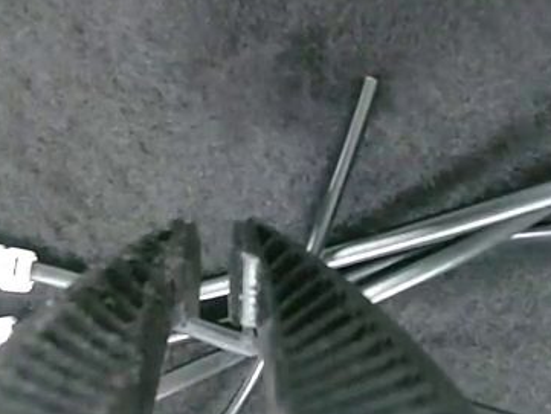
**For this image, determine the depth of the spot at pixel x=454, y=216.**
The camera is 13.5 centimetres from the spot at pixel x=454, y=216.

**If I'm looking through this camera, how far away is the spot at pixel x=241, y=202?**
The depth is 14.3 centimetres.

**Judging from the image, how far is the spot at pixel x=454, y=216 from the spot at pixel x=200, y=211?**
Just about 5.2 centimetres.

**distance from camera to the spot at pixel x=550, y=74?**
Its depth is about 12.5 centimetres.

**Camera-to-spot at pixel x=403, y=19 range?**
Depth: 12.4 centimetres.

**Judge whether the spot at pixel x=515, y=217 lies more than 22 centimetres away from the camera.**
no

